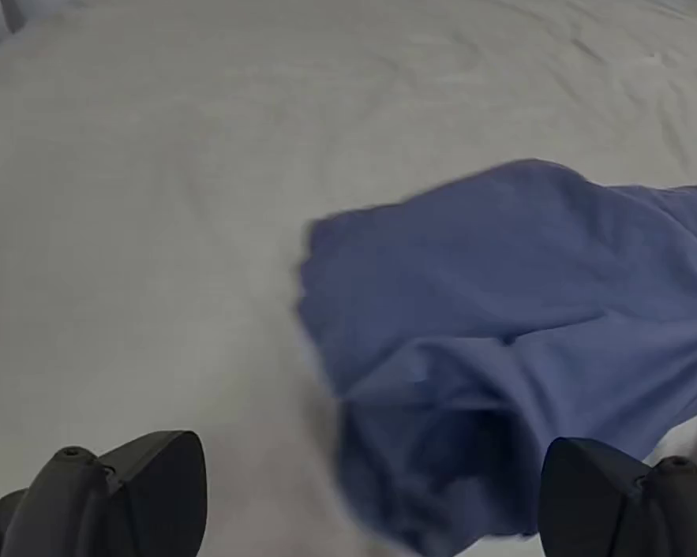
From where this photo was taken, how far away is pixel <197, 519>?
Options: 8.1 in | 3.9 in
3.9 in
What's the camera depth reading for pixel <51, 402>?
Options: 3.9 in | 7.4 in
7.4 in
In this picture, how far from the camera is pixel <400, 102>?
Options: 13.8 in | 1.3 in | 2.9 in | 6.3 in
13.8 in
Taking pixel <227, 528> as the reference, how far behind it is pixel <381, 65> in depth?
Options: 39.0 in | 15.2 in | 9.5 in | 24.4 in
9.5 in
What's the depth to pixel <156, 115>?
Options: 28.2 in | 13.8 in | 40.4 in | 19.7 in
13.8 in
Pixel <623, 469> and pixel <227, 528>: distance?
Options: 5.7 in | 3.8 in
5.7 in
